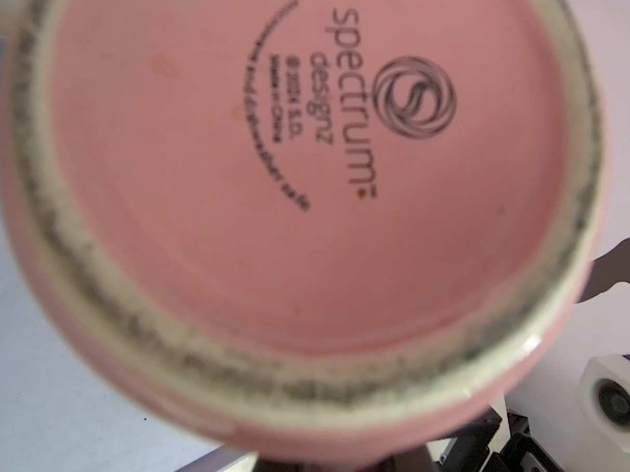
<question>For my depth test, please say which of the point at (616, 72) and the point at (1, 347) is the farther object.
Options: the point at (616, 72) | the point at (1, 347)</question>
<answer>the point at (616, 72)</answer>
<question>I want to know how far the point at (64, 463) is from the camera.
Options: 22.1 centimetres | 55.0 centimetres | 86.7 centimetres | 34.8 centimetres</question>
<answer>22.1 centimetres</answer>
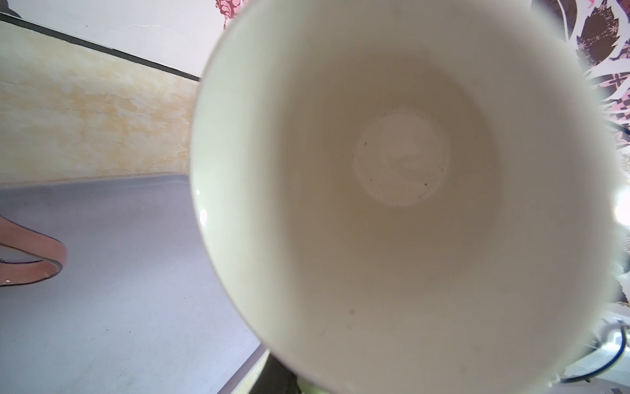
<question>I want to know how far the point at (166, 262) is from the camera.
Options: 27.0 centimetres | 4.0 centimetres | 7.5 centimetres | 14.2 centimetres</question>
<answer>27.0 centimetres</answer>
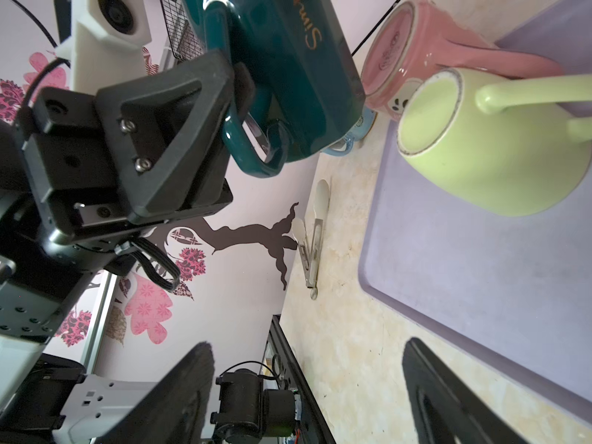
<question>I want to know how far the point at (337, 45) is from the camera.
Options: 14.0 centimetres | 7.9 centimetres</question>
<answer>14.0 centimetres</answer>
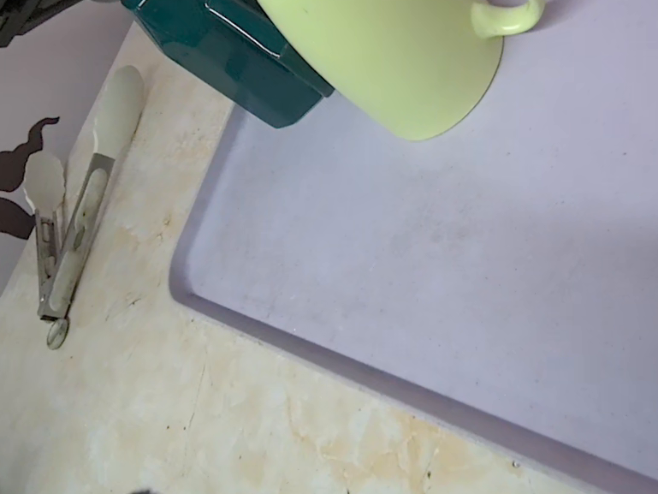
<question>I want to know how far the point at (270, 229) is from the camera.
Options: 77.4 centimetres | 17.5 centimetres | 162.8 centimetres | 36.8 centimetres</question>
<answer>36.8 centimetres</answer>
